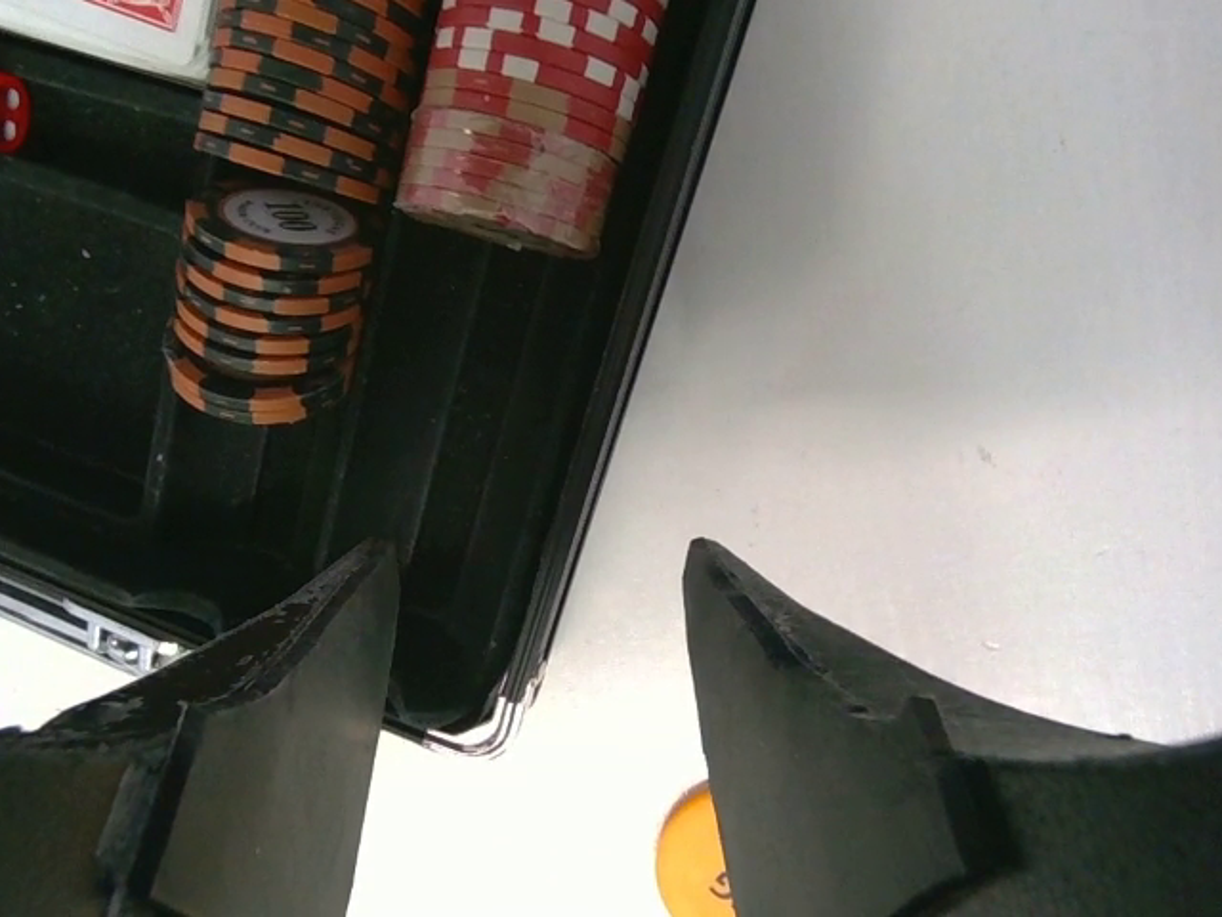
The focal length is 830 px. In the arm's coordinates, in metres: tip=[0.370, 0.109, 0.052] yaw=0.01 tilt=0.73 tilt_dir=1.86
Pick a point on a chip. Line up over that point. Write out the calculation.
Chip: pixel (287, 230)
Spot straight below the gripper: (561, 526)
Gap right in the picture: about -0.054 m
Gap up in the picture: about 0.059 m
Picture right, in the arm's axes = (cos(yaw), sin(yaw)) = (cos(0.01), sin(0.01)) = (1.000, 0.010)
Picture up, in the arm's axes = (-sin(yaw), cos(yaw)) = (-0.010, 1.000)
Move = gap right * picture right + gap up * picture up = -0.054 * (1.000, 0.010) + 0.059 * (-0.010, 1.000) = (-0.055, 0.058) m
New position = tip + move = (0.370, 0.109) + (-0.055, 0.058) = (0.315, 0.167) m
Length of the move = sqrt((-0.055)^2 + 0.058^2) = 0.080 m
Lined up before the move (within 0.02 m)? 0.080 >= 0.02, so no
